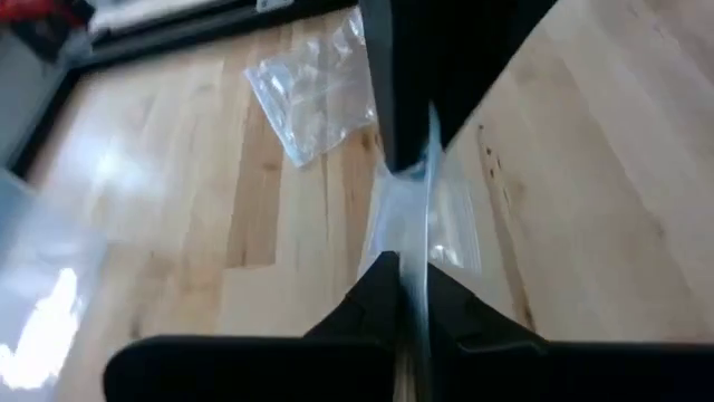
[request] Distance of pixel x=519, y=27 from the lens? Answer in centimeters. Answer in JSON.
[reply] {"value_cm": 7.4}
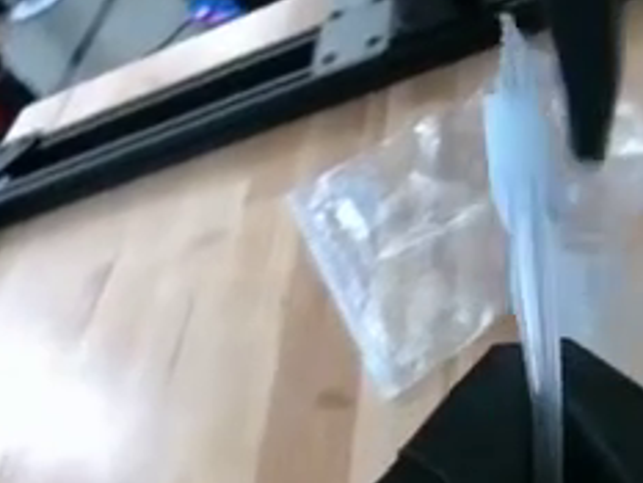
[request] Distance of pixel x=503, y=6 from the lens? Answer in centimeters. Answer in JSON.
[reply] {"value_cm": 49.6}
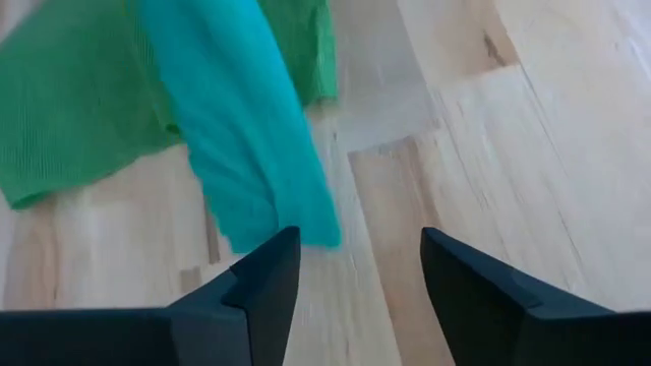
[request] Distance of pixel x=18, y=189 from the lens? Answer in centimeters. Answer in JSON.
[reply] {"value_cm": 16.8}
